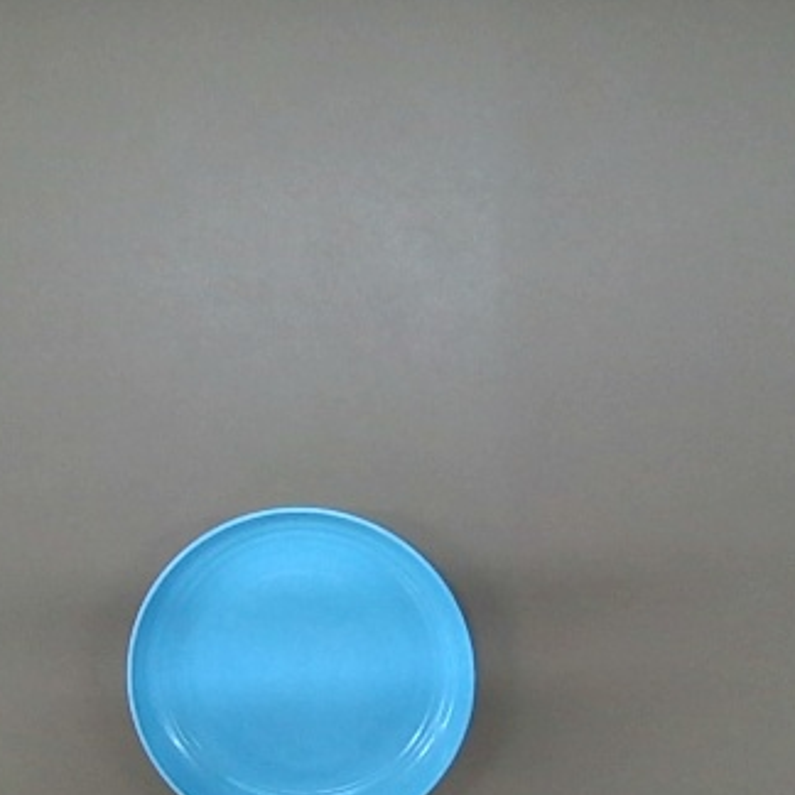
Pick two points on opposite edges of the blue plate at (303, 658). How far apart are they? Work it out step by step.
True span ≈ 19.6 cm
Edges: (128, 675), (472, 675)
Apparent span = 472 - 128 = 344 px
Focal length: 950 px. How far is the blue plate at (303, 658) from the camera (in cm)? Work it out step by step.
Distance from the camera = focal length × true span / apparent span = 950 × 19.6 / 344 = 54.1 cm
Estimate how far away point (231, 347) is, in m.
0.543
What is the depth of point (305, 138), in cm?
52.9
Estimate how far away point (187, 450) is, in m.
0.551
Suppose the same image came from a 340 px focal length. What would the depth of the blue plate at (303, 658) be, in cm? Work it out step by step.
Distance from the camera = focal length × true span / apparent span = 340 × 19.6 / 344 = 19.4 cm
